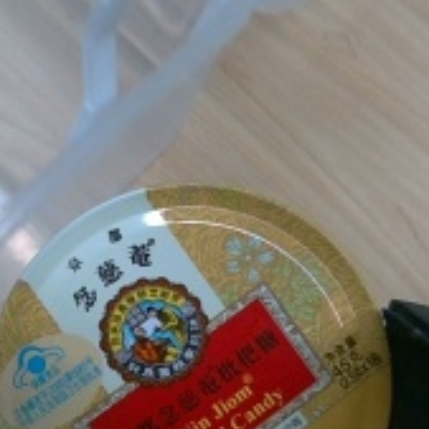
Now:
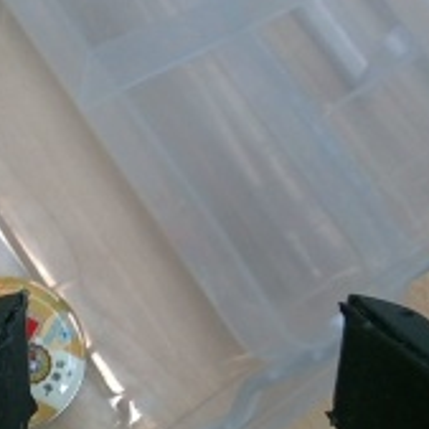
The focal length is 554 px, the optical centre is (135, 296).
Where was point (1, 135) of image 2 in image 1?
out of view
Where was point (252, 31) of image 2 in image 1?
out of view
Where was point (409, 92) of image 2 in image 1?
out of view
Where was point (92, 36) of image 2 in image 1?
out of view
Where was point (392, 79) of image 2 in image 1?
out of view
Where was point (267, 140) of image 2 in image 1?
out of view
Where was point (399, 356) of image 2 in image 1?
on the gripper
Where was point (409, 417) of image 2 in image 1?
on the gripper
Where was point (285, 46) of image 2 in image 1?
out of view
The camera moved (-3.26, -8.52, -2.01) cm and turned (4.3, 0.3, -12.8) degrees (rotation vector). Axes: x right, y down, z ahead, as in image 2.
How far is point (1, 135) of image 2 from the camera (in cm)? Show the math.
Match in image 1: out of view, so can't triangulate
Estimated depth ~ 29.3 cm
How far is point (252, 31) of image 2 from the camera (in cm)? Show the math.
Match in image 1: out of view, so can't triangulate
Estimated depth ~ 34.3 cm
